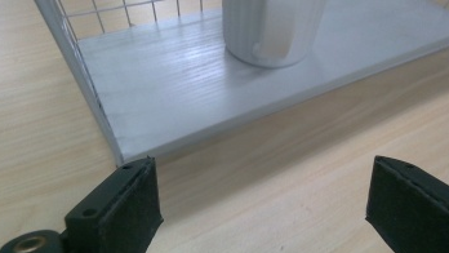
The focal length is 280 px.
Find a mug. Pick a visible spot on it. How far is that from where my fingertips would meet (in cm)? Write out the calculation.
Where the fingertips would meet: pixel (260, 173), depth: about 11.4 cm
Mug: pixel (272, 32), depth: about 18.9 cm
Forward = object depth - fingertip depth = 18.9 - 11.4 = 7.5 cm
Right of the fingertips: about 1.5 cm
Down from the fingertips: about -9.0 cm
Distance = sqrt(forward^2 + right^2 + down^2) = sqrt(7.5^2 + 1.5^2 + (-9.0)^2) = 11.8 cm
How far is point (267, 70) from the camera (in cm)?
23.7
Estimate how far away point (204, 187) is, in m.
0.18
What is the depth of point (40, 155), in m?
0.19
